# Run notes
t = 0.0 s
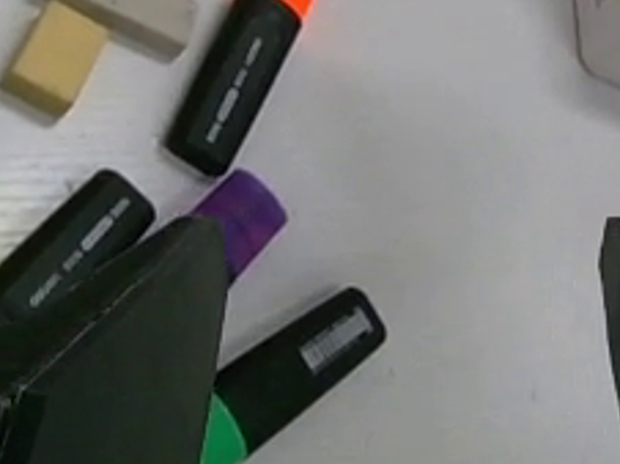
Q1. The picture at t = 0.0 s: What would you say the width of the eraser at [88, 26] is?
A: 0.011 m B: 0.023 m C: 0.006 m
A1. B: 0.023 m

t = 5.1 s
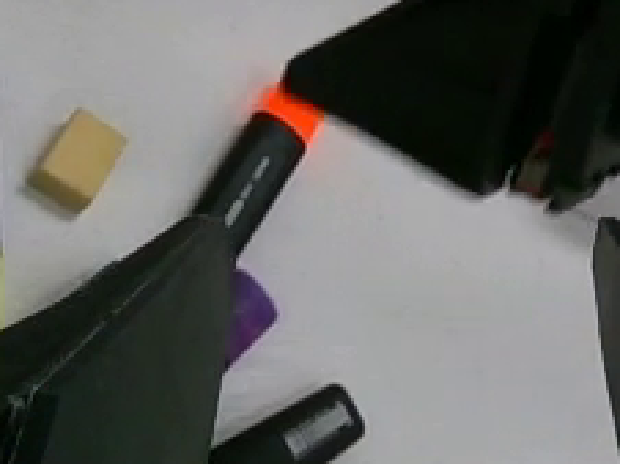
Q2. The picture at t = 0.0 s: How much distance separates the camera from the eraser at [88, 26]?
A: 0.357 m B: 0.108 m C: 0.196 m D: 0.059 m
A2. A: 0.357 m

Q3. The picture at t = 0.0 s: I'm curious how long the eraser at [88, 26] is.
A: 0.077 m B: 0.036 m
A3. B: 0.036 m

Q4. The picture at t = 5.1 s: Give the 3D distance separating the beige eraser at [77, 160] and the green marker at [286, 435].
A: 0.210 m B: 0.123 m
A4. B: 0.123 m

